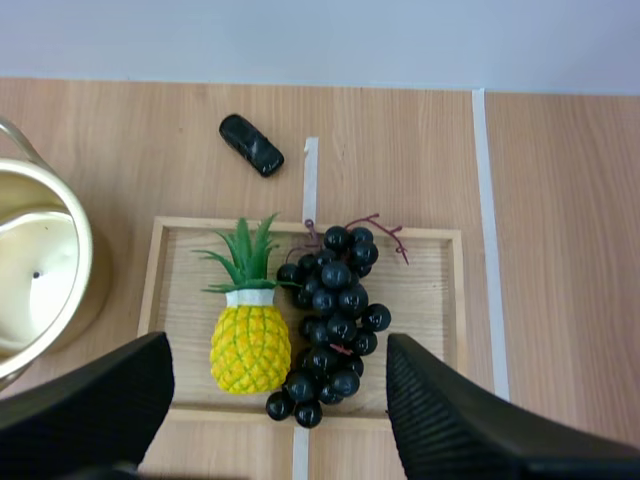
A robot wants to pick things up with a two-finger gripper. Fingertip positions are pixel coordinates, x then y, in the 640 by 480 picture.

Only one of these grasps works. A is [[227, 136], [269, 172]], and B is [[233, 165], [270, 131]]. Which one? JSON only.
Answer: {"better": "B", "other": "too_narrow"}

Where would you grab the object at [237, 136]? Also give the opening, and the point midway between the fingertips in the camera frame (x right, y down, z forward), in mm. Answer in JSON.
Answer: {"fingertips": [[233, 166], [271, 131]], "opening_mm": 49, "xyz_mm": [-66, -89, 364]}

